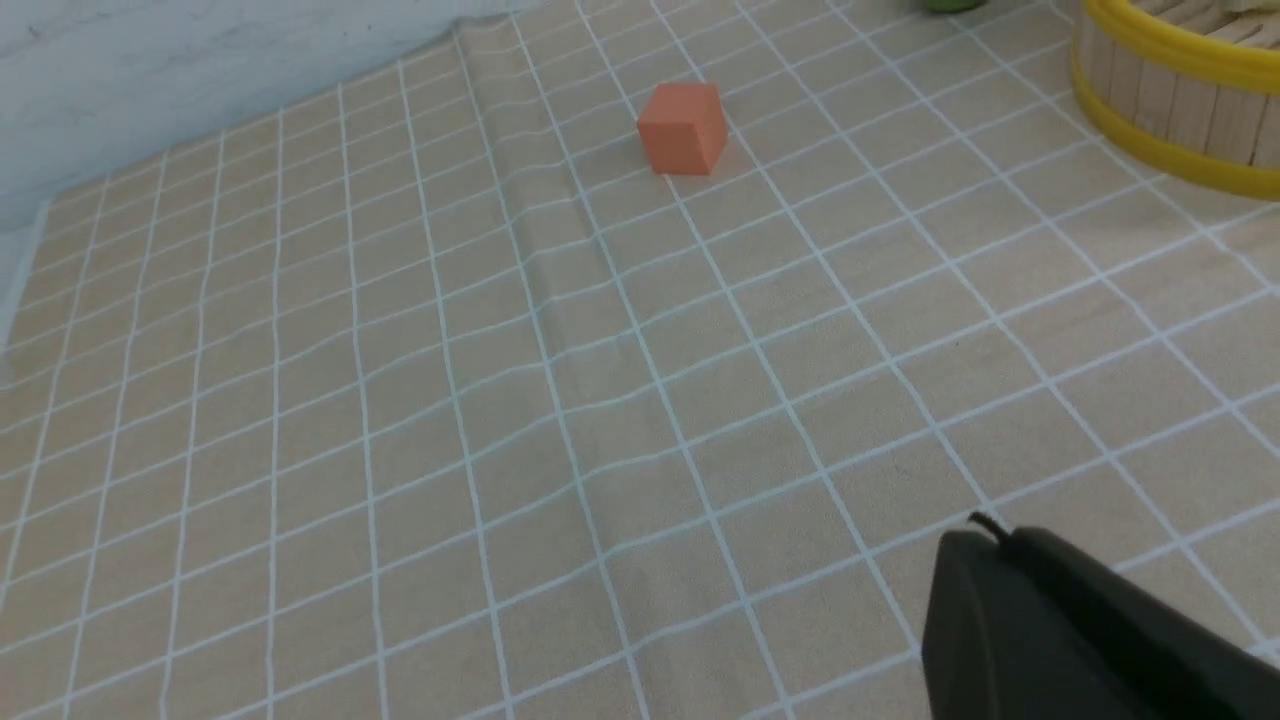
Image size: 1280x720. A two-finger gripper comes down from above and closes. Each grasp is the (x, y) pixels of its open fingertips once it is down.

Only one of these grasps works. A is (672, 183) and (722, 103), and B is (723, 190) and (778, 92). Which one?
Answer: A

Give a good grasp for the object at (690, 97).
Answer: [[678, 181], [727, 105]]

